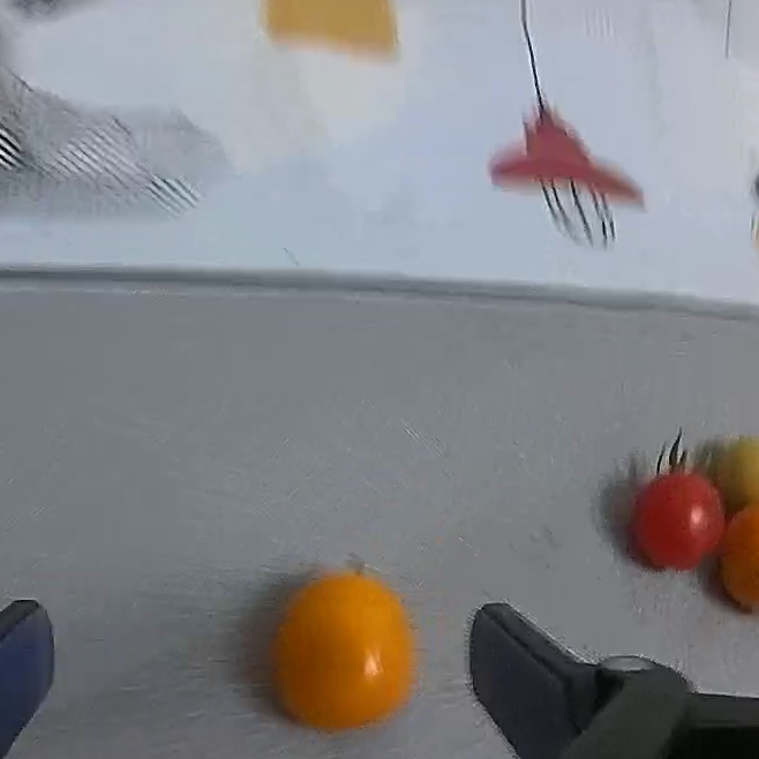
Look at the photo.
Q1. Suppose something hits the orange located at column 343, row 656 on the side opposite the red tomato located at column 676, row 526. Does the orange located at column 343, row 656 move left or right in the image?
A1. right

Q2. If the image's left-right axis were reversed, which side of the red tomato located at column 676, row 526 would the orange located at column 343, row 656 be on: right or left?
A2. right

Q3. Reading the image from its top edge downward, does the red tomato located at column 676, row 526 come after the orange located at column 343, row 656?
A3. no

